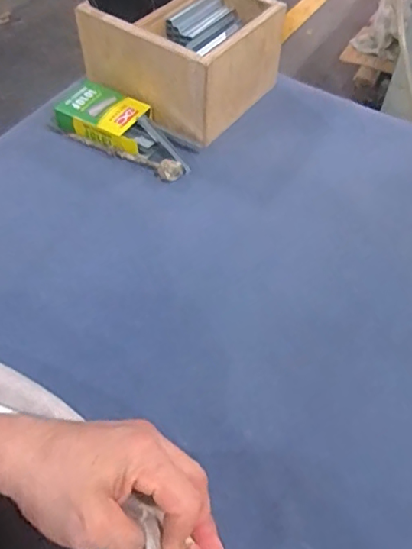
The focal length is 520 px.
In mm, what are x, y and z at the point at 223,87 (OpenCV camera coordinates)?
(23, -241, 638)

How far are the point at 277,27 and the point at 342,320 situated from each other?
1.367 feet

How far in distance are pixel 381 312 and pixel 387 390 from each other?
83 mm

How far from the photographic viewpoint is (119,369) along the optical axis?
515 millimetres

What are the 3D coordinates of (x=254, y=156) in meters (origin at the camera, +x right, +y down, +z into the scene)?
(0.064, -0.157, 0.665)

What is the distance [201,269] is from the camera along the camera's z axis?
57.2 cm

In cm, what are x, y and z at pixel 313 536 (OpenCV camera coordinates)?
(8.5, 20.2, 44.3)

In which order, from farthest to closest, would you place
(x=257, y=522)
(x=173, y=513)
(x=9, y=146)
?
(x=9, y=146)
(x=257, y=522)
(x=173, y=513)

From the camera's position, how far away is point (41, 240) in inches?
23.20

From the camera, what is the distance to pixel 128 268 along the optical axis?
56.9 cm

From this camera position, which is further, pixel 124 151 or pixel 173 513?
pixel 124 151

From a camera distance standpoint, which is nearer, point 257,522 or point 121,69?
point 257,522

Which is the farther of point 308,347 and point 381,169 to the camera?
point 381,169

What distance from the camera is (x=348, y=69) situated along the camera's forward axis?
2.007 m

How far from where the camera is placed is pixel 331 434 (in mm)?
483

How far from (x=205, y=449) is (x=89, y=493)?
0.153m

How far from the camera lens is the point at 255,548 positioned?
0.437 metres

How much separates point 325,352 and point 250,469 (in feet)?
0.433

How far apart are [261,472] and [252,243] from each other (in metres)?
0.240

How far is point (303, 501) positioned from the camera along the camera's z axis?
17.93 inches

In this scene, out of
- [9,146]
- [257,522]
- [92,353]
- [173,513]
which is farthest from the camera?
[9,146]

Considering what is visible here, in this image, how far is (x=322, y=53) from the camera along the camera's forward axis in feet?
6.792

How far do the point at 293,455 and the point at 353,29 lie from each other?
217.8 centimetres
